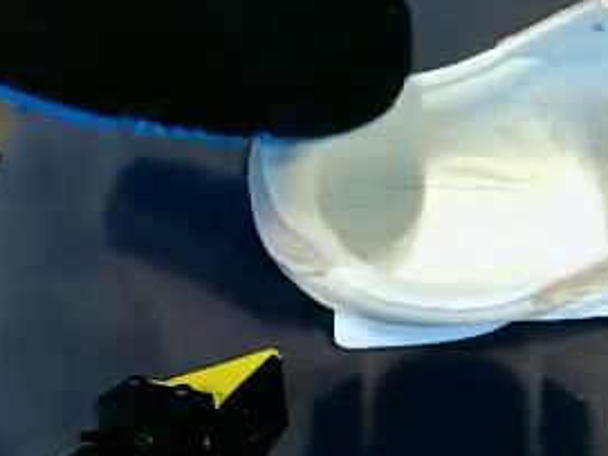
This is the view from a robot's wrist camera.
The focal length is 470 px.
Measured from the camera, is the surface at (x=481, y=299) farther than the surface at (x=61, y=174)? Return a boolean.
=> false
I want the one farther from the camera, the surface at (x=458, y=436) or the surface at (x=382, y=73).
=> the surface at (x=458, y=436)
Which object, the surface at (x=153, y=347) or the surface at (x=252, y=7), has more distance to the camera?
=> the surface at (x=153, y=347)
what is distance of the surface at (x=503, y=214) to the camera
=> roughly 17.5 cm
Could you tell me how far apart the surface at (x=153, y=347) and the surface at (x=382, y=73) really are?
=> roughly 20.9 cm
